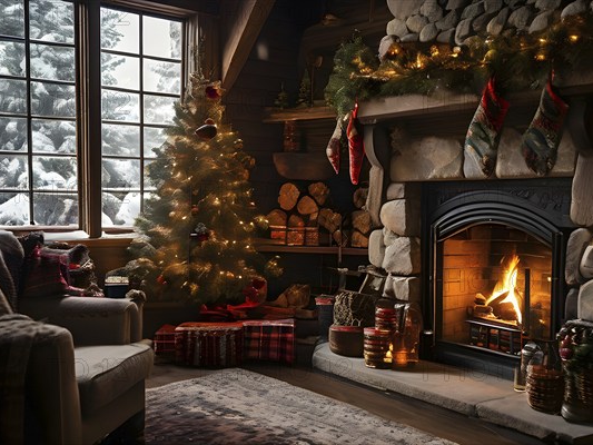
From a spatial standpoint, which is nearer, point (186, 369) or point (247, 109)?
point (186, 369)

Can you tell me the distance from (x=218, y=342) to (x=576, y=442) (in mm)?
2235

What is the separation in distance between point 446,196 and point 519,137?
68 cm

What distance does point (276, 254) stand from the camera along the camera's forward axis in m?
5.35

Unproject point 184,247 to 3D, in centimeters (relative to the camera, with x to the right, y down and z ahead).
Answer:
(-78, 17, 466)

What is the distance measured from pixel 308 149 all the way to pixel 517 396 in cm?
271

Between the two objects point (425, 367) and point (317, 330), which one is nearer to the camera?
point (425, 367)

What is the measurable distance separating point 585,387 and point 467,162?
1.38 m

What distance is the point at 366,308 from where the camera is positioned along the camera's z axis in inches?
164

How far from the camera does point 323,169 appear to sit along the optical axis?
5.24 m

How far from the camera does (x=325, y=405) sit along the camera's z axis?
341cm

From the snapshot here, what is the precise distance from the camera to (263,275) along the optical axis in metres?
5.10

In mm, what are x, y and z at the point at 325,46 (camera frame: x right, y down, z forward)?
(229, -1392, 5262)

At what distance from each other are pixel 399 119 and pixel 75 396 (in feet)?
8.61

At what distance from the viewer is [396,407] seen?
11.2ft

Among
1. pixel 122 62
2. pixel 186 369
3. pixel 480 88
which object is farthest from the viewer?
pixel 122 62

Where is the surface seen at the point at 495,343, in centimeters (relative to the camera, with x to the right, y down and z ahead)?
(114, 69, 381)

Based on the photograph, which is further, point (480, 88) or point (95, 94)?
point (95, 94)

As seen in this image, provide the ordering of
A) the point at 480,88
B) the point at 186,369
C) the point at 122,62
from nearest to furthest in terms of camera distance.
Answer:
the point at 480,88, the point at 186,369, the point at 122,62

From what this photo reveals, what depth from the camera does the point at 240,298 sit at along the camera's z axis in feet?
16.2

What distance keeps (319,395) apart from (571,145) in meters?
1.82

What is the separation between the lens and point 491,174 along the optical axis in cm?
360

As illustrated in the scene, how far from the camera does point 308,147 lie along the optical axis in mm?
5343
